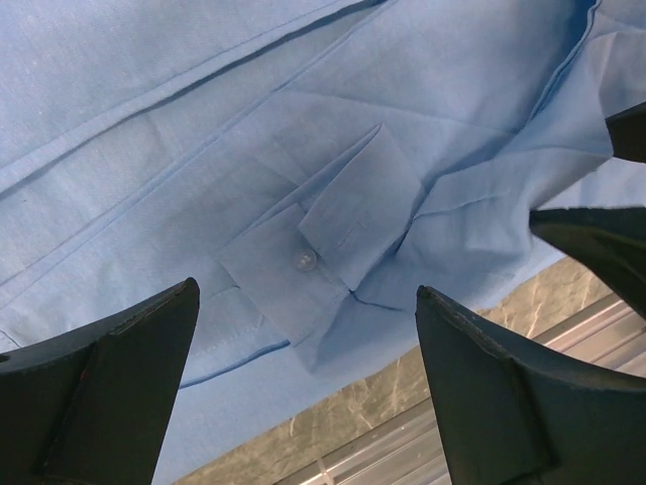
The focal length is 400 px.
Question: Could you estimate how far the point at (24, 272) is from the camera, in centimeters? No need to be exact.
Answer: 17

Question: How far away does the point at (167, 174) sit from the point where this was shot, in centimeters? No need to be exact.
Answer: 18

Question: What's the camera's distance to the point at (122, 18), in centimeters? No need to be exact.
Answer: 15

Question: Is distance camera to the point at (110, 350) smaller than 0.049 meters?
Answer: no

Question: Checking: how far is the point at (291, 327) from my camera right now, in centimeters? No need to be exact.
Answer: 21

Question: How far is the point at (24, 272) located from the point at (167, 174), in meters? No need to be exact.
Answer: 0.07

